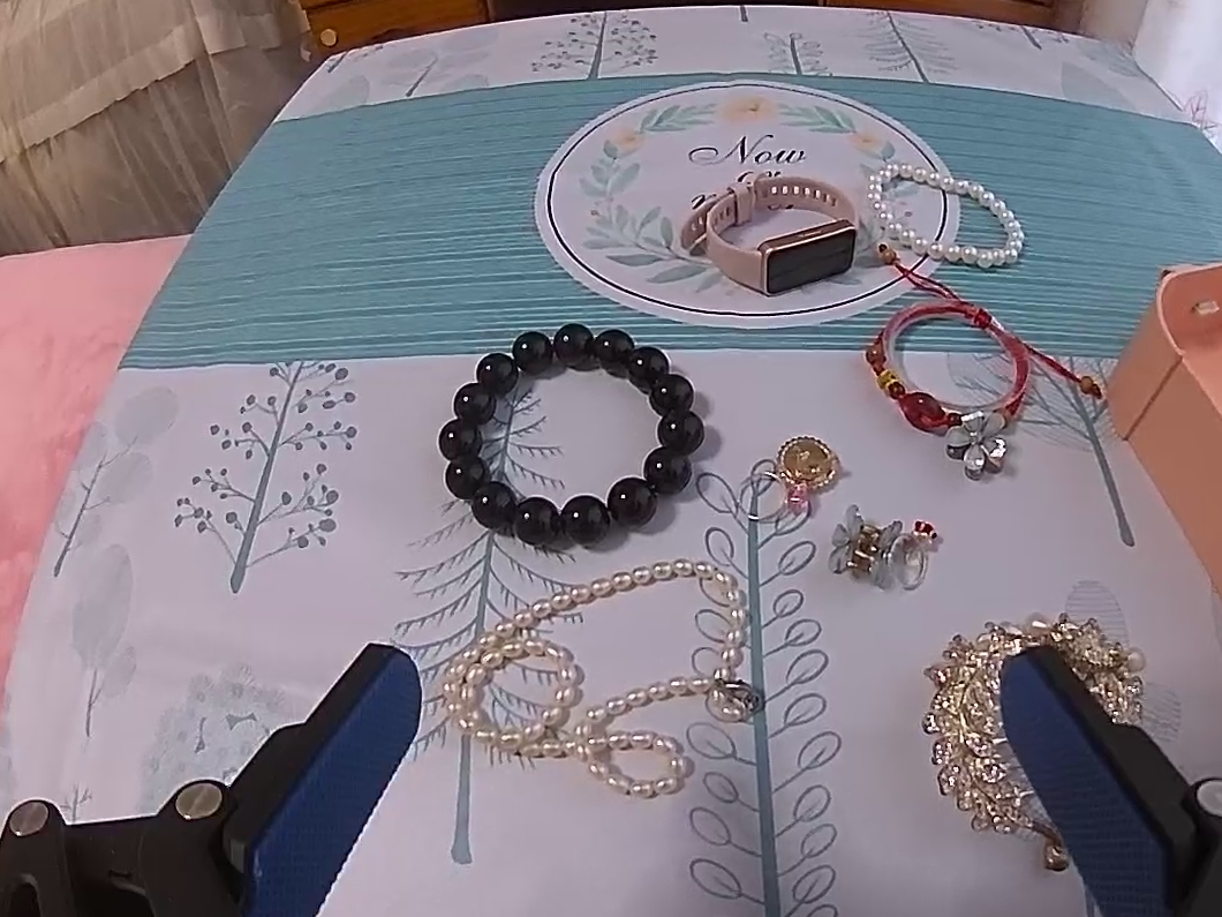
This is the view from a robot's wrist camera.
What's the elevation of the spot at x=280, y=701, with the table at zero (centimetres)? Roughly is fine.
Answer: about 0 cm
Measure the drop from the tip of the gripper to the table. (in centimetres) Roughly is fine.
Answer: about 7 cm
